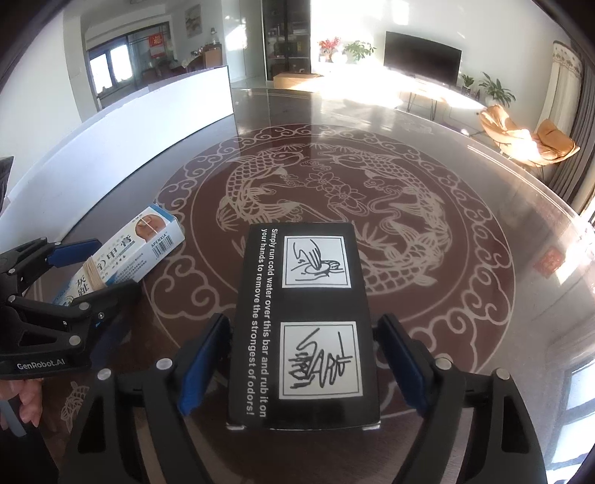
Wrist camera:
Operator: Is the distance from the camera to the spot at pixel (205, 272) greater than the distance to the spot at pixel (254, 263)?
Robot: yes
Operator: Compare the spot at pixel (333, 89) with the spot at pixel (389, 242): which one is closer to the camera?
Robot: Between the spot at pixel (333, 89) and the spot at pixel (389, 242), the one closer to the camera is the spot at pixel (389, 242).
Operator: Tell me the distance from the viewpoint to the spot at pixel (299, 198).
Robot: The spot at pixel (299, 198) lies at roughly 19.1 centimetres from the camera.
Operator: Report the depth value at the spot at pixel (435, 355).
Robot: From the lens, the spot at pixel (435, 355) is about 9.9 centimetres away.
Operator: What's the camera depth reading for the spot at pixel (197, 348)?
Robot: The camera sees the spot at pixel (197, 348) at a depth of 7.8 centimetres.
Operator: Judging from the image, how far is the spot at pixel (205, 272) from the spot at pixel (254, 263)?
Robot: The distance from the spot at pixel (205, 272) to the spot at pixel (254, 263) is 5.2 centimetres.
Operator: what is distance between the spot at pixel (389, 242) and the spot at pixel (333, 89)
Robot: The vector from the spot at pixel (389, 242) to the spot at pixel (333, 89) has a length of 298.1 centimetres.
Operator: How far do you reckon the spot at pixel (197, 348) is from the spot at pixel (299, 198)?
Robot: The segment joining the spot at pixel (197, 348) and the spot at pixel (299, 198) has a length of 14.3 centimetres.
